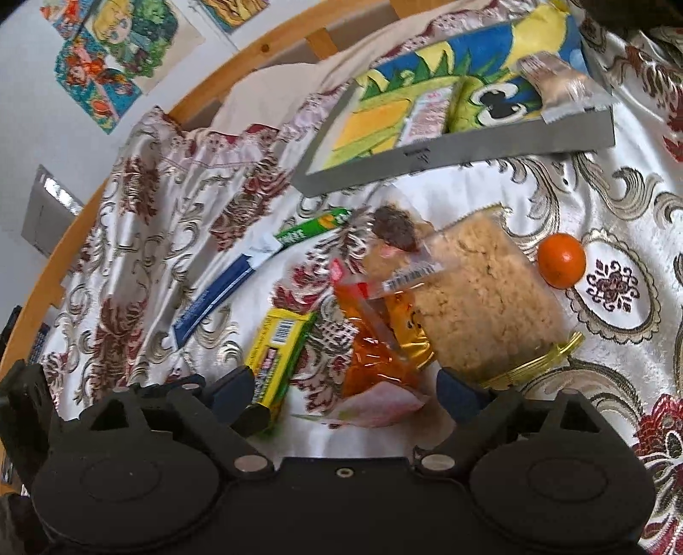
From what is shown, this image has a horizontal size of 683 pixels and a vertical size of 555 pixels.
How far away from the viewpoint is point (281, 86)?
523mm

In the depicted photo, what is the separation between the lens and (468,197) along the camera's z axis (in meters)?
0.219

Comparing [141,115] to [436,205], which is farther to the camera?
[141,115]

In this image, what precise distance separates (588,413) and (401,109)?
393mm

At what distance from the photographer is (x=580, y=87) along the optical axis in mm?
133

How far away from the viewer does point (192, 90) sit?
0.592m

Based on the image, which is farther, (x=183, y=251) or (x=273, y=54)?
(x=273, y=54)

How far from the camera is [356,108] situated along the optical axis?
1.418 feet

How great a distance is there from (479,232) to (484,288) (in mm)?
38

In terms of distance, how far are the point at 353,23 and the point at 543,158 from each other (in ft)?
1.699

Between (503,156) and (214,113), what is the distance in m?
0.703

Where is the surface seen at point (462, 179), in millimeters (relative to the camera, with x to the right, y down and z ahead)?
(91, -90, 228)

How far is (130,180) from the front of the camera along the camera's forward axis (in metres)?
0.474

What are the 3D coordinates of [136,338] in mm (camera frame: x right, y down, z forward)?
(-289, 60, 372)

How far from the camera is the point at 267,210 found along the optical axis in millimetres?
402

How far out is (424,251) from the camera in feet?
0.615

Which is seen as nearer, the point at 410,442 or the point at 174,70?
the point at 410,442

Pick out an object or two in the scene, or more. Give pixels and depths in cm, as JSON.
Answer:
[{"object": "red label", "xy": [376, 354], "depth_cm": 18.4}, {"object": "small round orange fruit", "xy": [561, 260], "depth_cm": 15.3}]
